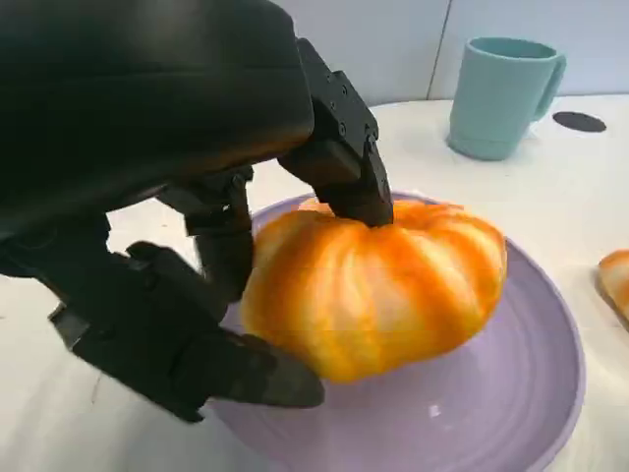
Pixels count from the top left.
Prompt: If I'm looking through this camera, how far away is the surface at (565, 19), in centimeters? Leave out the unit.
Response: 42.3

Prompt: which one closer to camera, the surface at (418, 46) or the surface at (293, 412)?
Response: surface at (293, 412)

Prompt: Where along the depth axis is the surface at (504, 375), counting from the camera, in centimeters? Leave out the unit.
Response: 19.4

